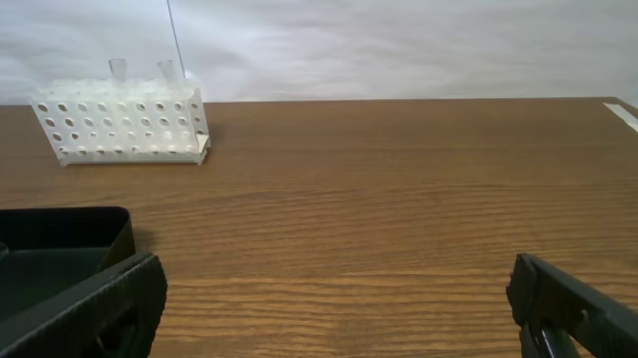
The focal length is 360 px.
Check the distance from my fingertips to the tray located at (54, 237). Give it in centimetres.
Approximately 34.1 centimeters.
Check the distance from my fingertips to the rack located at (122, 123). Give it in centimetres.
Approximately 42.1 centimeters.
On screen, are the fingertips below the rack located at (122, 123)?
Yes.
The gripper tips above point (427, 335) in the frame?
Yes.
